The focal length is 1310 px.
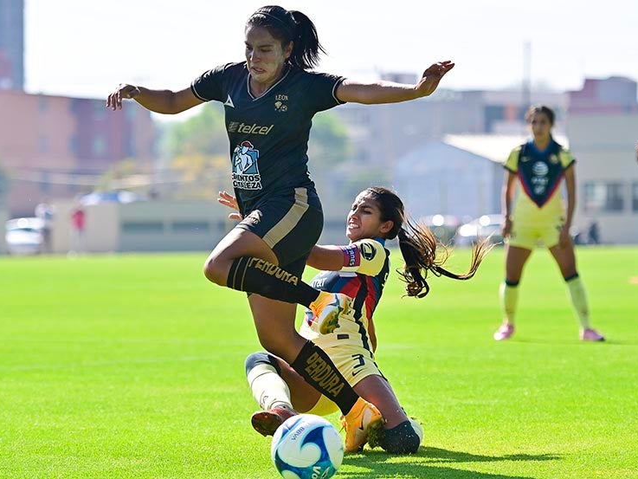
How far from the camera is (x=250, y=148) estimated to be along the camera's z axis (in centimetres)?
668

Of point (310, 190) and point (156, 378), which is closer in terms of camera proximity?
point (310, 190)

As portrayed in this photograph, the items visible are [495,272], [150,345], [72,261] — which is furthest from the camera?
[72,261]

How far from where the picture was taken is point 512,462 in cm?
624

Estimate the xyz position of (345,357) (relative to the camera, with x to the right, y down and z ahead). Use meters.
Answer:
(0.14, 0.62, 6.93)

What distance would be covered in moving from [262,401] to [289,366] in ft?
1.88

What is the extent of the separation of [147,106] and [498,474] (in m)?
2.87

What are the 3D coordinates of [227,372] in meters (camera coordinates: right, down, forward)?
(-0.75, 1.09, 10.77)

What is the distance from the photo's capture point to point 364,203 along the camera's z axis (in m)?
7.20

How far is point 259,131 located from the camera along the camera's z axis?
6.66 meters

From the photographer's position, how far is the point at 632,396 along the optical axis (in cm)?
868

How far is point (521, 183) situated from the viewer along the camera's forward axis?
1400cm

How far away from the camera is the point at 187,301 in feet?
73.1

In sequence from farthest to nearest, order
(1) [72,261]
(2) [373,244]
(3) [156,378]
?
(1) [72,261] > (3) [156,378] > (2) [373,244]

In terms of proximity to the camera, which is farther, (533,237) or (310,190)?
(533,237)

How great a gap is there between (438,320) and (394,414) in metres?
10.4

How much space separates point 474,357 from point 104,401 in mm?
4002

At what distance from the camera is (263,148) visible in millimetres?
6652

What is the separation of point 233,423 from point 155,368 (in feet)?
11.4

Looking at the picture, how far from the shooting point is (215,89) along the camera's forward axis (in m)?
7.05

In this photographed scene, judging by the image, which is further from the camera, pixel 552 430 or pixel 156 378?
pixel 156 378

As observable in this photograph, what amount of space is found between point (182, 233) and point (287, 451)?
73994 millimetres

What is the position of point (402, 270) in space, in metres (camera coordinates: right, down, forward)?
(0.54, 0.20, 8.46)
